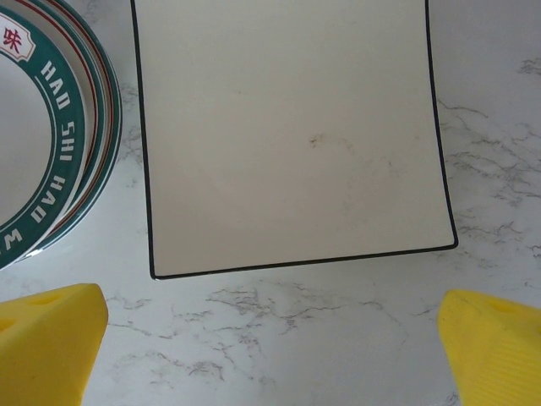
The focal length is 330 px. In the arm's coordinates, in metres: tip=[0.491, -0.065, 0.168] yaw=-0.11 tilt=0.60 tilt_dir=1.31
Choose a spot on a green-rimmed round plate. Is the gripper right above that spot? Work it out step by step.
Green-rimmed round plate: pixel (34, 127)
Where the gripper would land: (253, 256)
Offset right in the image ≈ -0.144 m
Offset up in the image ≈ 0.085 m
Image right, in the arm's axes = (cos(yaw), sin(yaw)) = (cos(-0.11), sin(-0.11)) = (0.994, -0.110)
Image up, in the arm's axes = (-sin(yaw), cos(yaw)) = (0.110, 0.994)
Move = offset right × image right + offset up × image up = -0.144 × (0.994, -0.110) + 0.085 × (0.110, 0.994) = (-0.134, 0.100) m
Target = tip + move = (0.491, -0.065) + (-0.134, 0.100) = (0.357, 0.035) m
Length of the move = √((-0.134)² + 0.100²) = 0.167 m
Lined up (within 0.02 m)? 0.167 ≥ 0.02, so no
